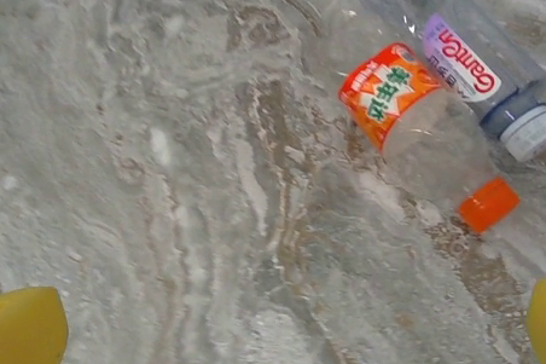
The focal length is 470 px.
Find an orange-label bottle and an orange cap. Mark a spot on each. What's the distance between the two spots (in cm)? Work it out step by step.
Orange-label bottle: at (393, 80), depth ≈ 26.7 cm
Orange cap: at (495, 198), depth ≈ 24.6 cm
Difference in the image plane ≈ 8.1 cm
Depth difference = 26.7 - 24.6 = 2.1 cm
Total distance = sqrt(difference in the image plane^2 + depth difference^2) = sqrt(8.1^2 + 2.1^2) = 8.4 cm
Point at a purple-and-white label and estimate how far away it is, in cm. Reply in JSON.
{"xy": [454, 62], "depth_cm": 27.8}
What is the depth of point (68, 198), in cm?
32.6
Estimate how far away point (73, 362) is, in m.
0.27
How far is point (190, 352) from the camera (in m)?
0.27
